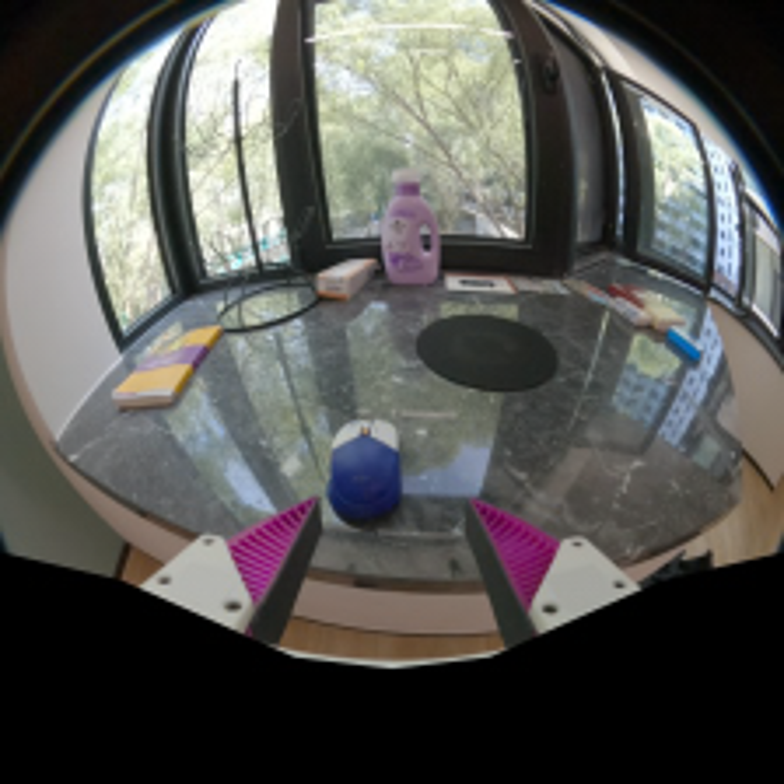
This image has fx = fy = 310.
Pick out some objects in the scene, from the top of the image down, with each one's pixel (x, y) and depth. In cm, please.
1. purple detergent bottle: [404, 260]; 63.1 cm
2. white cardboard box: [341, 281]; 60.3 cm
3. white card: [456, 281]; 67.2 cm
4. yellow book: [197, 337]; 52.3 cm
5. black round mat: [477, 351]; 43.7 cm
6. yellow book: [159, 386]; 39.7 cm
7. blue computer mouse: [365, 477]; 23.2 cm

